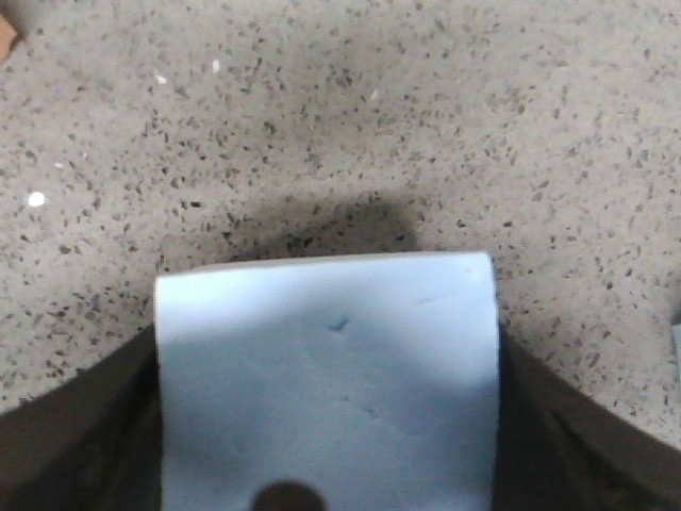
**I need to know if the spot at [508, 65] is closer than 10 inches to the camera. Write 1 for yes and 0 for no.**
1

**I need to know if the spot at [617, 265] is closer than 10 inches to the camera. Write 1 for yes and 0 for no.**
1

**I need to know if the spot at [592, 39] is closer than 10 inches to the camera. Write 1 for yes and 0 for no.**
1

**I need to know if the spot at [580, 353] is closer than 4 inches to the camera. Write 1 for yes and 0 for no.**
0

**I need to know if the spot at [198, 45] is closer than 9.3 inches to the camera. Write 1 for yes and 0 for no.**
1

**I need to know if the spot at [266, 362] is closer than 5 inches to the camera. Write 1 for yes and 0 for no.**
1

